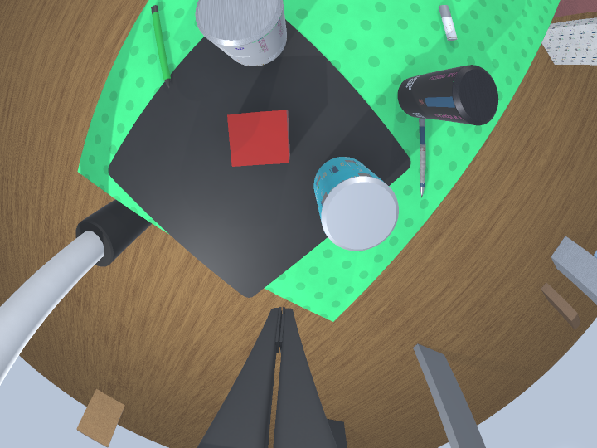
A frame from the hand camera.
How far does the camera sit from the block located at (259, 138)?
About 0.26 meters

How far does the camera sit from the can located at (354, 204)?
About 0.23 meters

How far does the camera sit from the spot at pixel (506, 275)?
About 1.25 meters

How far does the camera sit from the pen located at (422, 154)?
About 0.31 meters

How far does the camera sit from the battery located at (448, 22)?
About 0.23 meters

